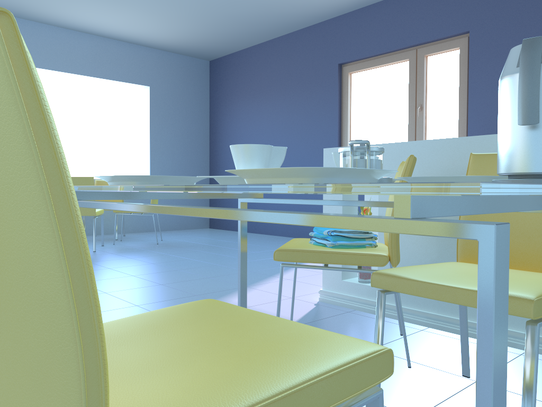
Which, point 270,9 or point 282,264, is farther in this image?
point 270,9

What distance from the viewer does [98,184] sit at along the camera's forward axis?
5.77 metres

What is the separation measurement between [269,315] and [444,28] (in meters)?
4.22

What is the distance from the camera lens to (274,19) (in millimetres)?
5298

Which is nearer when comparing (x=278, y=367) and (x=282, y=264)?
(x=278, y=367)

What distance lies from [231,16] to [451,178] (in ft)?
15.7

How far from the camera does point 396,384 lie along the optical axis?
1413 millimetres

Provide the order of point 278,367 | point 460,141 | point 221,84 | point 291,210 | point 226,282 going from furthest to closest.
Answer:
point 221,84
point 291,210
point 226,282
point 460,141
point 278,367

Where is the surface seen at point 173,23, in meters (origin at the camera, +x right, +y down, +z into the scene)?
(-1.12, -2.08, 5.41)

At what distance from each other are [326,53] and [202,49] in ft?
6.47

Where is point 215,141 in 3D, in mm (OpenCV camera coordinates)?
(-816, -910, 6924)

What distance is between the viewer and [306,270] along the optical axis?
3411mm

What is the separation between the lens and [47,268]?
343 millimetres

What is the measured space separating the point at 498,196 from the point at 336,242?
1046 mm

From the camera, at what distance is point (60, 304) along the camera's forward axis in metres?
0.34

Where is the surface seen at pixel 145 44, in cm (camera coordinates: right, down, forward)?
(-166, -210, 623)

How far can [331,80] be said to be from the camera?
17.2 ft

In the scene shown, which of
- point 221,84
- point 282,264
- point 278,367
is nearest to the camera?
point 278,367

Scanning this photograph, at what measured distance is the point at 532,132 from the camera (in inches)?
27.9

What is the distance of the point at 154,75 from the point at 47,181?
6.49m

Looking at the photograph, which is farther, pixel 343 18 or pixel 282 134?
pixel 282 134

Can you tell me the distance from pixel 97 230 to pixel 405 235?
4.75 m

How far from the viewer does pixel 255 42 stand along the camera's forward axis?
6118 mm
